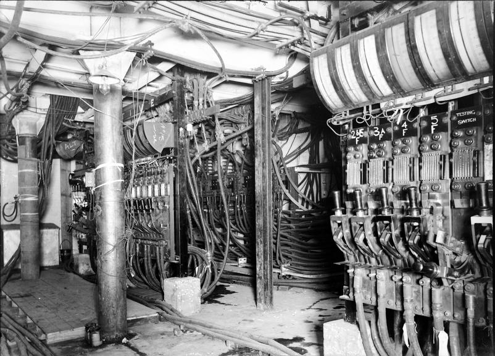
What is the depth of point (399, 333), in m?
2.80
